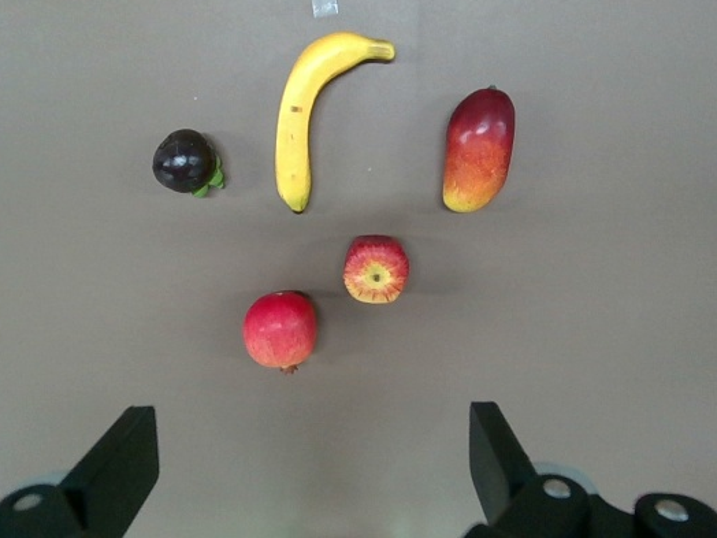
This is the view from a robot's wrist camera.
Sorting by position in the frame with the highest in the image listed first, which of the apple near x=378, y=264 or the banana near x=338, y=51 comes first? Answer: the banana
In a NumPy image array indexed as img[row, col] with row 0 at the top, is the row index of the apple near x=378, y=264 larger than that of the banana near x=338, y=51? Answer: yes
